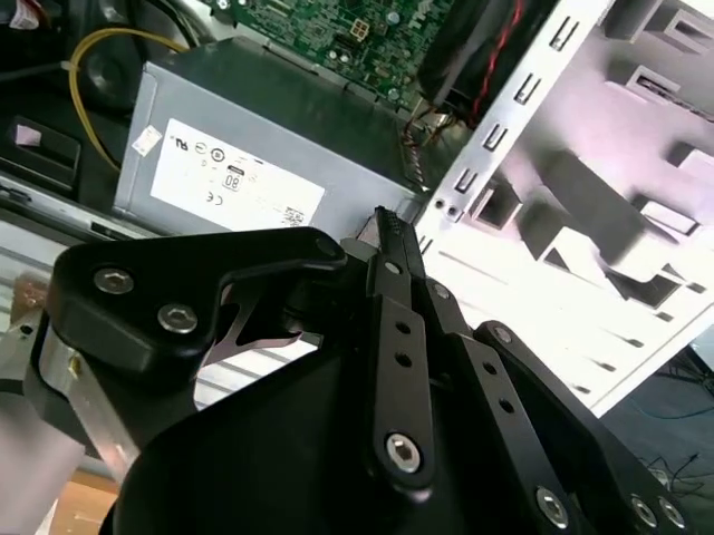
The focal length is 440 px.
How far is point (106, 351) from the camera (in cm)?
7.2
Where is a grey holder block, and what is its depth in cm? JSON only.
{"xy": [636, 247], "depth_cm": 23.8}
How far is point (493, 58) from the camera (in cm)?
17.6
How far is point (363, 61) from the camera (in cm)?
31.6
